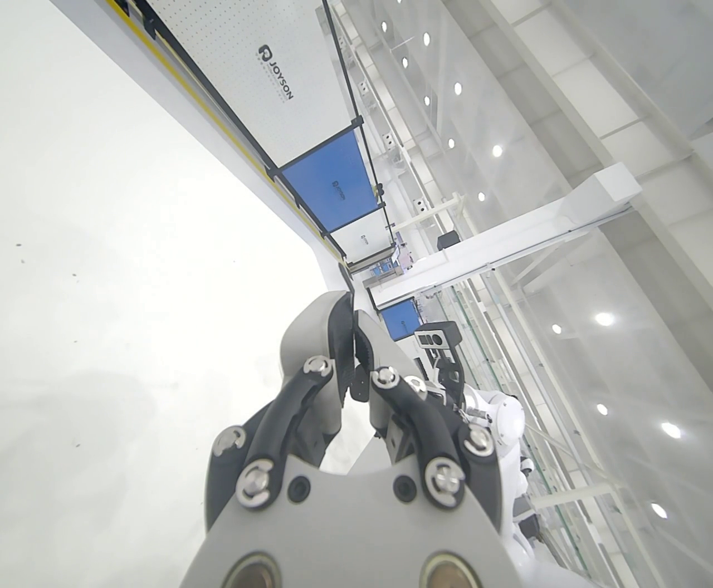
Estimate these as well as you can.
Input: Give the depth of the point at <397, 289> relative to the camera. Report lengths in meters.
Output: Approx. 4.549 m.
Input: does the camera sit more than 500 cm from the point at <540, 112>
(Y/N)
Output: N.
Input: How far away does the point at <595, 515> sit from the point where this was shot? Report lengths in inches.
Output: Approx. 159.4 in.
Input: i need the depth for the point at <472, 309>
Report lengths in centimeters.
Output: Approx. 551.6 cm.
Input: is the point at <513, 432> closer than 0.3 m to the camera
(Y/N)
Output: N.
